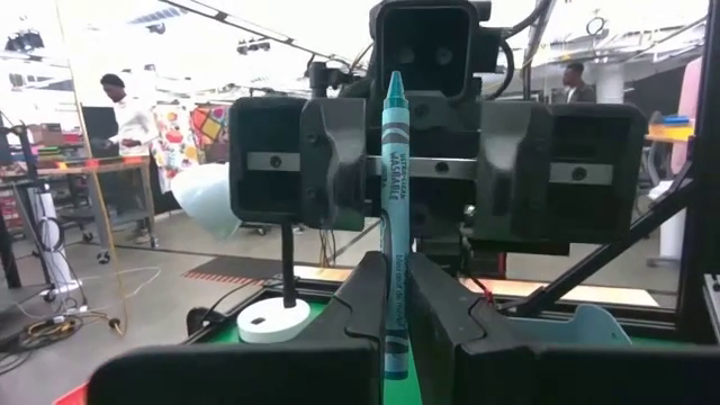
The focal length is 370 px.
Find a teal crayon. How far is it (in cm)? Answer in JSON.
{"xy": [393, 203], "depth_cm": 10.7}
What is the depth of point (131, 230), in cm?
447.0
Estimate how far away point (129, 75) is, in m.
4.561
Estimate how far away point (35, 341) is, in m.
2.254
